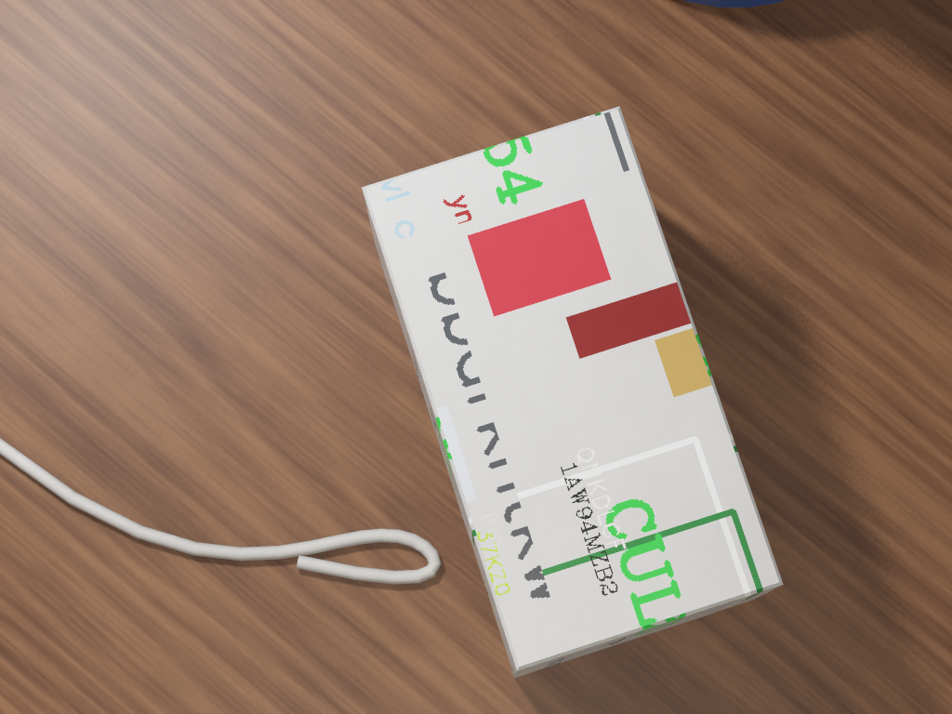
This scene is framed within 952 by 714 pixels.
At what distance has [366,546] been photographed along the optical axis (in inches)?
24.94

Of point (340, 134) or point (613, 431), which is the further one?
point (340, 134)

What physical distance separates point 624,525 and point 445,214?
0.089 m

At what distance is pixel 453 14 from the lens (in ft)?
2.158

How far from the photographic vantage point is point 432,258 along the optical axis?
0.569 m

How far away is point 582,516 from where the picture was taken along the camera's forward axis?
55.8 centimetres

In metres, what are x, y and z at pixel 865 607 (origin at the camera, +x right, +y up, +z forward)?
(0.107, -0.069, 0.630)

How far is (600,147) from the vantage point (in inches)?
22.57

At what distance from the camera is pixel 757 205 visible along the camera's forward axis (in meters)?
0.648

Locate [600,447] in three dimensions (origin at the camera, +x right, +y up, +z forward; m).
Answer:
(0.030, -0.022, 0.561)

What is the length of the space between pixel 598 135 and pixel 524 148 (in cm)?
1.9

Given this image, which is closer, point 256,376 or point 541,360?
point 541,360

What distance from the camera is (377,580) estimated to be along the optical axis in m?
0.629

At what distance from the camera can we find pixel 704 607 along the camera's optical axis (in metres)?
0.555

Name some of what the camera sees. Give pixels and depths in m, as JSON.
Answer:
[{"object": "box", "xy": [569, 391], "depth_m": 0.563}]

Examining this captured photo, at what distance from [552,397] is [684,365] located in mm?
33

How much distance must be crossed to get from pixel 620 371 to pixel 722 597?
2.37 inches
